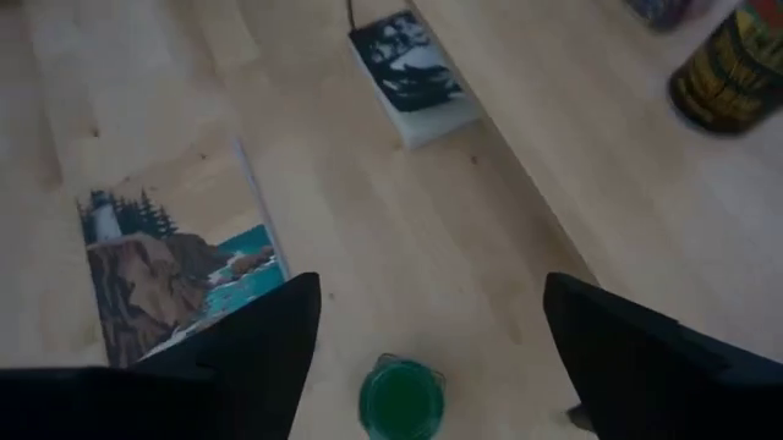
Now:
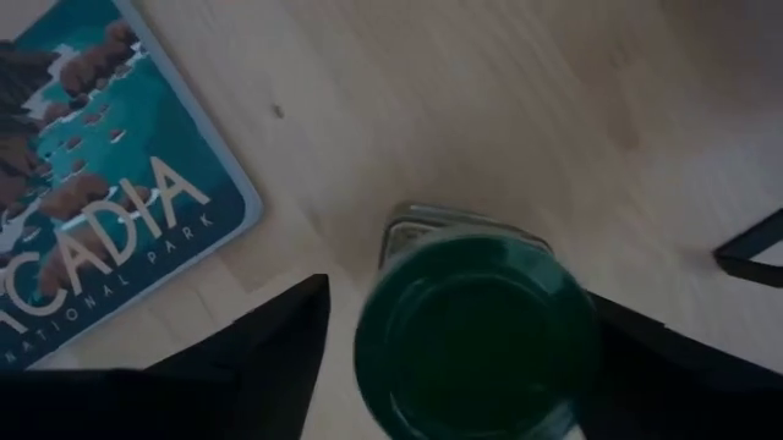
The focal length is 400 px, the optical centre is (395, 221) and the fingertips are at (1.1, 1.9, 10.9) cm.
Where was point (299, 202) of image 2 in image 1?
[333, 348]
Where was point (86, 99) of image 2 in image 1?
[240, 277]
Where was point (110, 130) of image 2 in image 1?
[247, 293]
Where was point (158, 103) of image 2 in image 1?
[275, 284]
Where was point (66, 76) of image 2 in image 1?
[234, 265]
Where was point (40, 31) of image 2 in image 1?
[231, 243]
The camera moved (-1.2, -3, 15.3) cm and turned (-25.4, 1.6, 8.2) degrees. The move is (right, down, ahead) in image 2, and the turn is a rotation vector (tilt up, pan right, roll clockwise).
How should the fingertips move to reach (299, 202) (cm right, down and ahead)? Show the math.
Match in image 1: (333, 348)
Lens distortion: small
With the camera's turn undone = (333, 348) rotated by (25.4, -1.6, -8.2) degrees = (330, 175)
Shift in x = 330 - 299 = 31 px
Pixels from centre = 330 - 395 = -65 px
Depth = (focal length * move right - pixels from centre * move ahead) / shift = (400 * (-1.2) - (-65) * 15.3) / 31 = (-480 - (-994.5)) / 31 = 514.5 / 31 = 16.6 cm
Right of the camera = (x - centre x) * depth / focal length = (299 - 395) * 16.6 / 400 = -4.0 cm
Down from the camera = (y - centre y) * depth / focal length = (202 - 221) * 16.6 / 400 = -0.8 cm
Offset = (right, down, depth) - fingertips = (-4.0, -0.8, 16.6) - (1.1, 1.9, 10.9) = (-5.1, -2.7, 5.7) cm
Would the fingertips close on that exact spot? no
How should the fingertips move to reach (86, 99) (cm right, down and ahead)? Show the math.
Match in image 1: (240, 277)
Lens distortion: small
With the camera's turn undone = (240, 277) rotated by (25.4, -1.6, -8.2) degrees = (220, 120)
Shift in x = 220 - 86 = 134 px
Pixels from centre = 220 - 395 = -175 px
Depth = (focal length * move right - pixels from centre * move ahead) / shift = (400 * (-1.2) - (-175) * 15.3) / 134 = (-480 - (-2677.5)) / 134 = 2197.5 / 134 = 16.4 cm
Right of the camera ~ -12.8 cm
Down from the camera ~ -5.1 cm
Offset = (right, down, depth) - fingertips = (-12.8, -5.1, 16.4) - (1.1, 1.9, 10.9) = (-13.9, -7.0, 5.5) cm
Would the fingertips close on that exact spot? no
